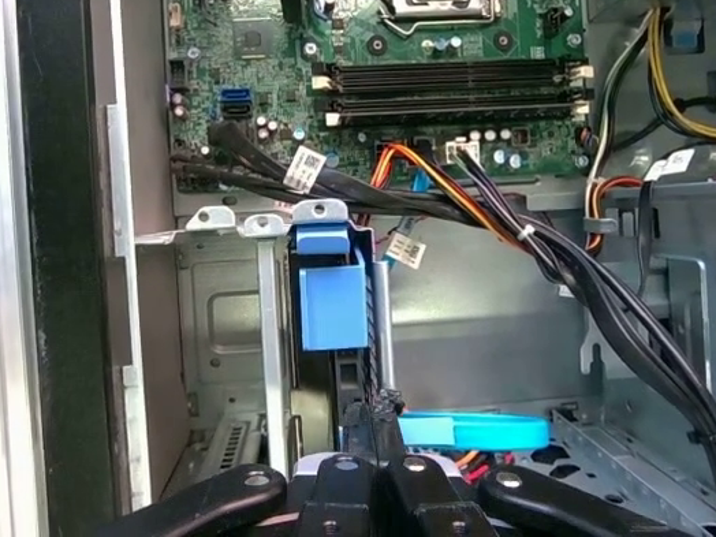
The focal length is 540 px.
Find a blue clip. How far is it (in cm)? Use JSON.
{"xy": [457, 431], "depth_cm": 17.2}
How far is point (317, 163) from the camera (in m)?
0.242
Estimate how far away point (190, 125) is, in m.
0.305
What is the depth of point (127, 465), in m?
0.157
